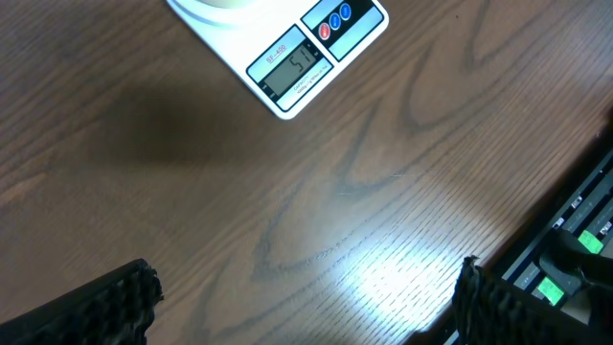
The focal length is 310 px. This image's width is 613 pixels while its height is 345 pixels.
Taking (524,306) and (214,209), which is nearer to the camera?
(524,306)

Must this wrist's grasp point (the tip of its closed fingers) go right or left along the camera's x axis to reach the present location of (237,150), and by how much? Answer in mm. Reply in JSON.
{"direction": "left", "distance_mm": 71}

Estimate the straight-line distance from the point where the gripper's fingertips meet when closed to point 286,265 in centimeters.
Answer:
22.0

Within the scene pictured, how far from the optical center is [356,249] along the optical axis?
0.312 m

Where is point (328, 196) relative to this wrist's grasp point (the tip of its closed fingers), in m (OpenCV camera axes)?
(0.020, -0.010, 0.217)

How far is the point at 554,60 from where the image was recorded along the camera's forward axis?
0.337 metres

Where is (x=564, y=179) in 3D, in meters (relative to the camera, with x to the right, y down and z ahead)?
(0.275, 0.007, 0.331)

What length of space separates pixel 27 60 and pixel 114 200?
160 millimetres

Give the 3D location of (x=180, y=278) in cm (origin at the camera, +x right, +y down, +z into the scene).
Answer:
(-12.4, 10.1, 29.9)

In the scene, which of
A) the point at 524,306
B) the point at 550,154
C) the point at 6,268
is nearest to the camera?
the point at 524,306

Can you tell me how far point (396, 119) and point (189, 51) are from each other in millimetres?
220

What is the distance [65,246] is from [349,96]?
311 mm

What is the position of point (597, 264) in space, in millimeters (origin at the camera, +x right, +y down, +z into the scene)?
(247, 78, 265)

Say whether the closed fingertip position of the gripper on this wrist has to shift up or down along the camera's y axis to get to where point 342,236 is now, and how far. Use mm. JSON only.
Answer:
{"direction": "down", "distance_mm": 29}

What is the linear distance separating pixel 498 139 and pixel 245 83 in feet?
0.879

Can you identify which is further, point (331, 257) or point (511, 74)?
point (511, 74)

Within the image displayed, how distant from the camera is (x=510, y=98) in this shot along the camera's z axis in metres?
0.331

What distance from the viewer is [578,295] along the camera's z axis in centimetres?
31.1

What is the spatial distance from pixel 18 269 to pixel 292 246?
257 millimetres

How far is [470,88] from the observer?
1.079 ft

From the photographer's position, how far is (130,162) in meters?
0.301

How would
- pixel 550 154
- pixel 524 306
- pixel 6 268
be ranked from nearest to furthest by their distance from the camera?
pixel 524 306, pixel 6 268, pixel 550 154

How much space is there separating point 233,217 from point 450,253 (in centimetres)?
22.4

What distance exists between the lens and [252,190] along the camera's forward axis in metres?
0.307

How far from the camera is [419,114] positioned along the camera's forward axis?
1.061ft

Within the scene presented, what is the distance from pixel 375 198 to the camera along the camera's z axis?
0.316 m

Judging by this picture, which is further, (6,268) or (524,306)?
(6,268)
